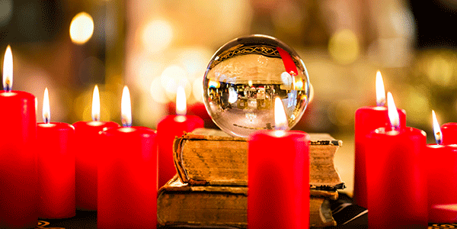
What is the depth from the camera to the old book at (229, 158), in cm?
98.2
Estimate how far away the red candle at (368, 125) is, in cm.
108.0
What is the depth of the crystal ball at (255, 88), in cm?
101.6
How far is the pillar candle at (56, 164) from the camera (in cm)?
100.2
